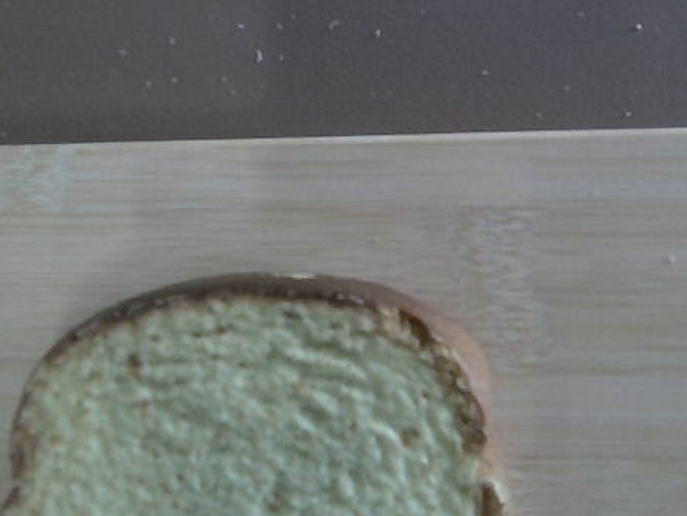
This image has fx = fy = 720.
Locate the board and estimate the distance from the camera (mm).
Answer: <675, 265>, 156 millimetres
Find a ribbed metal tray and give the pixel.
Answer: Ribbed metal tray not visible.
